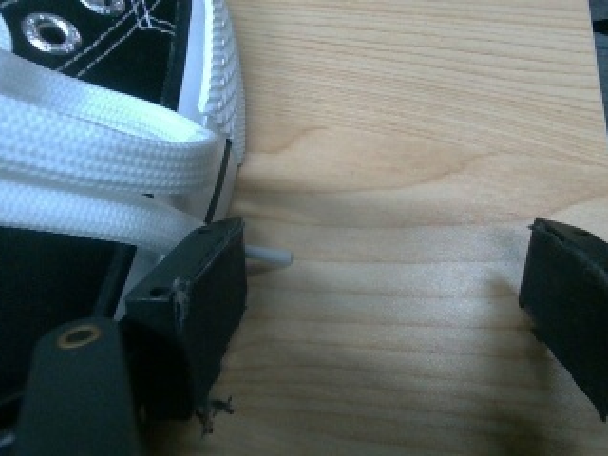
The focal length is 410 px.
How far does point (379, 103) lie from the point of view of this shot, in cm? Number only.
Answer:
13.6
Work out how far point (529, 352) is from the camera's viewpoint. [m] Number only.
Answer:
0.096
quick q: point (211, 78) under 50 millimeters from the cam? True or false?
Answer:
False
